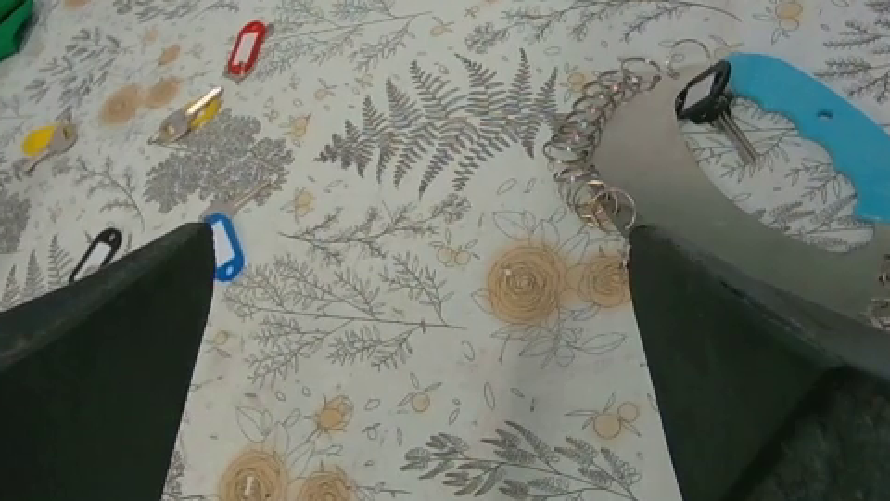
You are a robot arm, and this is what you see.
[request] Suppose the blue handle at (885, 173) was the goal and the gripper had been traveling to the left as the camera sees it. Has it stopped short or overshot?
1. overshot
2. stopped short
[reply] 1
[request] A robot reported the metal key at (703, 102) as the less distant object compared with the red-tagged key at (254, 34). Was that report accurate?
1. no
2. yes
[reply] 2
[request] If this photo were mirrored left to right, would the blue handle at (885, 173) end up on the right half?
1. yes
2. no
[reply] 2
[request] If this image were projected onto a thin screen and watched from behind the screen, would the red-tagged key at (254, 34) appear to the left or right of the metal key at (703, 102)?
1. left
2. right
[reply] 2
